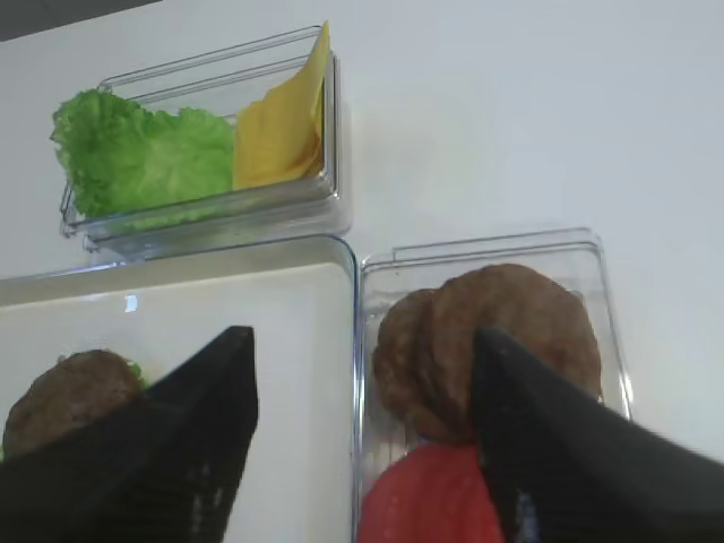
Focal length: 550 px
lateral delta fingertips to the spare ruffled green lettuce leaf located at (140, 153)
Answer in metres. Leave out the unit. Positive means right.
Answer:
-0.172
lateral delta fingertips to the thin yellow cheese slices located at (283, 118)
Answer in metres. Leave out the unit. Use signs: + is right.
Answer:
-0.057
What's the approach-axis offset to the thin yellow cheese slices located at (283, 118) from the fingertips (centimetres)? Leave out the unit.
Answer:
30.6
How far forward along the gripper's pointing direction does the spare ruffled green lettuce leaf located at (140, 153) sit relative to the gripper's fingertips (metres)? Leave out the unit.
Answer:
0.327
